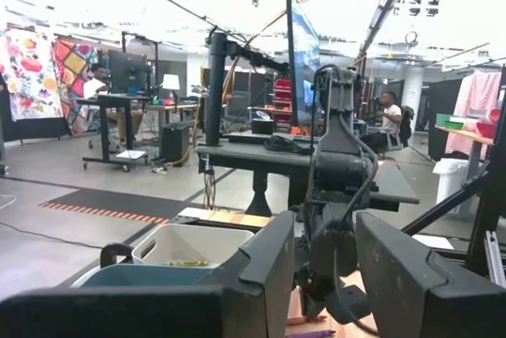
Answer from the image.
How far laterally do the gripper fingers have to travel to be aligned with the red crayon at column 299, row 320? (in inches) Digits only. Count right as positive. -0.4
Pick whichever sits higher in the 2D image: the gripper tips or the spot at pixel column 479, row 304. the gripper tips
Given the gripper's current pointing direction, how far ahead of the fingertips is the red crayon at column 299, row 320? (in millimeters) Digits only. 289
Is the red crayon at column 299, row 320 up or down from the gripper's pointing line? down
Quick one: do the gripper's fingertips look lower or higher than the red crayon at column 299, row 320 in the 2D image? higher
